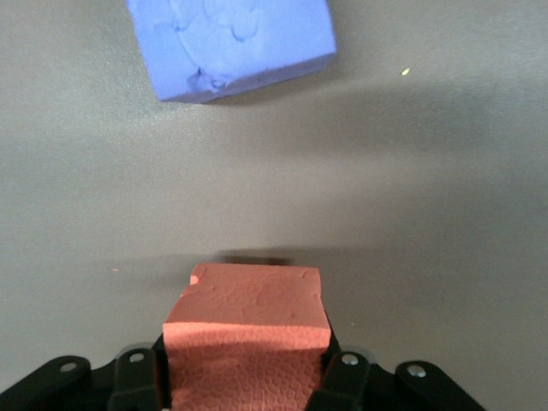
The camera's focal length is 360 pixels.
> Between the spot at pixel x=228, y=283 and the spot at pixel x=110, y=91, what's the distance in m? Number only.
0.110
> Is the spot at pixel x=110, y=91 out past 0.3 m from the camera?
no
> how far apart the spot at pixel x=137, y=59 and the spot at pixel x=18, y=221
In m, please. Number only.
0.111
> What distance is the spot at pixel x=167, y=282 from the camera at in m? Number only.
0.202
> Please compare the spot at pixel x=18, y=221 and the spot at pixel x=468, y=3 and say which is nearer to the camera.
spot at pixel x=468, y=3
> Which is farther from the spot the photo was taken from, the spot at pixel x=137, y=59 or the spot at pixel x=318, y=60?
spot at pixel x=137, y=59
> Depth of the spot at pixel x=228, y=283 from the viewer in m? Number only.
0.162
